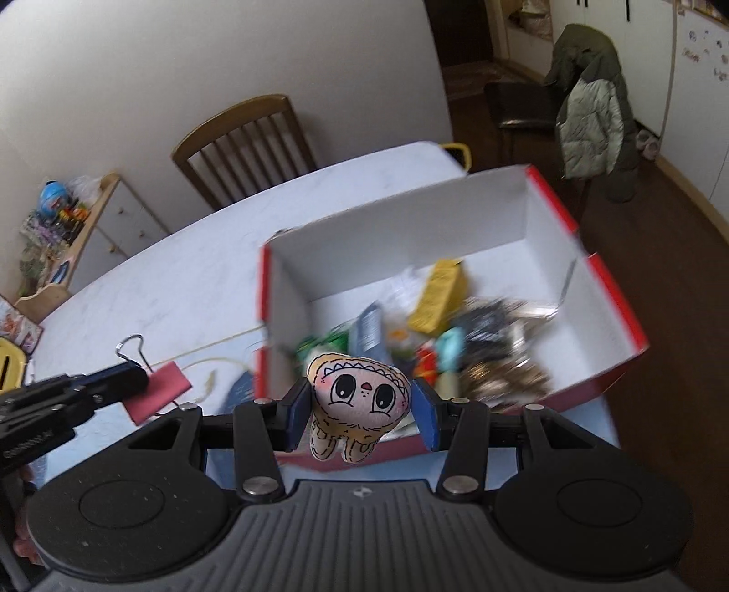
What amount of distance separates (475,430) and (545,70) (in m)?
2.777

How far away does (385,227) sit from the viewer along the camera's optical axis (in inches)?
13.19

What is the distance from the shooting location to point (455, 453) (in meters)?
0.068

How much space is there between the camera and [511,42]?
1946 mm

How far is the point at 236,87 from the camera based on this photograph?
0.932 m

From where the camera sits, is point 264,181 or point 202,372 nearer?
point 202,372

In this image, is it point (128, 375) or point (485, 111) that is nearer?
point (128, 375)

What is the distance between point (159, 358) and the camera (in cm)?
44.2

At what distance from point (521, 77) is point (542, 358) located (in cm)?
276.2

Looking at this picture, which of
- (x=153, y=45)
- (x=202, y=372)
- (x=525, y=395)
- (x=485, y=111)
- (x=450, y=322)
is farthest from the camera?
(x=485, y=111)

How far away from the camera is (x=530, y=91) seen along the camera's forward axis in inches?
43.76

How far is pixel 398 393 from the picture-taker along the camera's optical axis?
136 millimetres

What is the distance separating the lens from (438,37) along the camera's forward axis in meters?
2.040

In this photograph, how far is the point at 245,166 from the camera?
3.554 ft

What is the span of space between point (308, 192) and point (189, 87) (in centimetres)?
80.9

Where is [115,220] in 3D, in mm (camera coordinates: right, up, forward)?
(-881, 298, 962)

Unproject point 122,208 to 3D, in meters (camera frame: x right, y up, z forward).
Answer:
(-0.901, 0.360, 1.019)

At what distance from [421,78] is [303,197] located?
0.882 meters

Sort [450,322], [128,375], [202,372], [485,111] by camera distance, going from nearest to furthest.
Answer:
[128,375] < [450,322] < [202,372] < [485,111]

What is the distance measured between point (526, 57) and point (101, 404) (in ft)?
9.868

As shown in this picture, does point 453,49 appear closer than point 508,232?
No

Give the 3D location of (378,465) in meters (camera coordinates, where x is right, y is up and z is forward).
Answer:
(0.016, -0.147, 0.285)

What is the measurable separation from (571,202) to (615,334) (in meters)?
1.427
